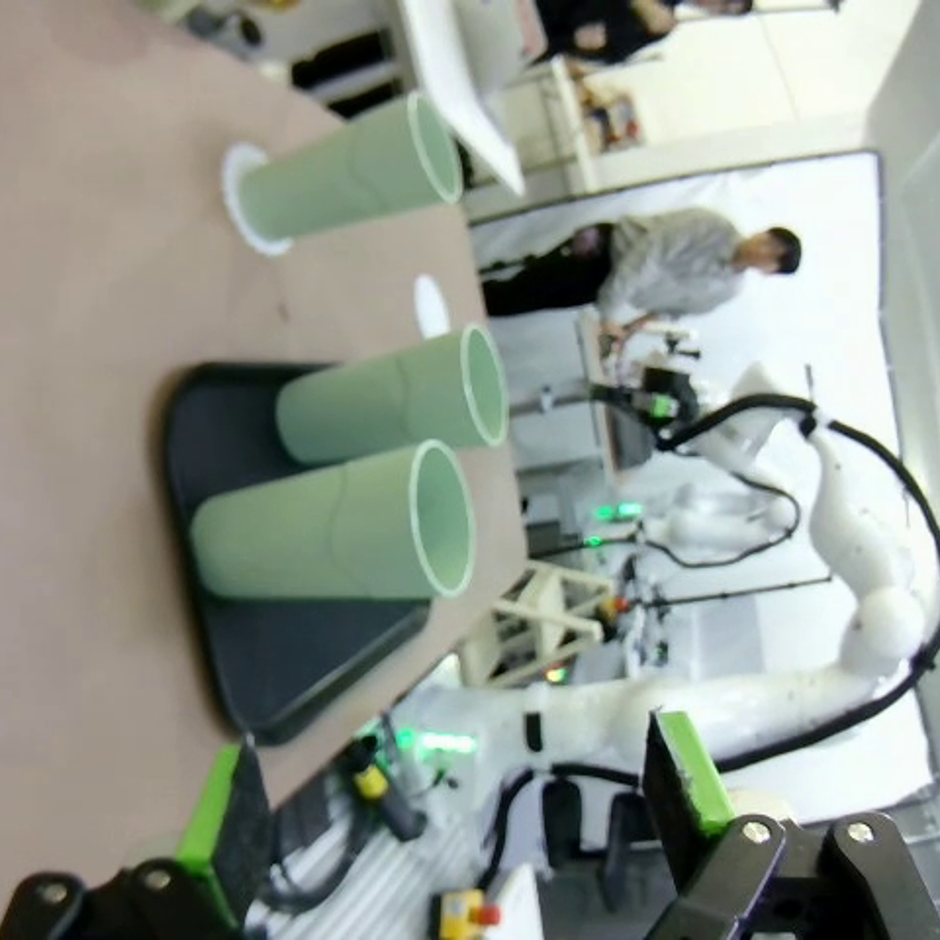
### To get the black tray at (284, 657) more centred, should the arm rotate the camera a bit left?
yes

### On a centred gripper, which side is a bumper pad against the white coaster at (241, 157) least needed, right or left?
right

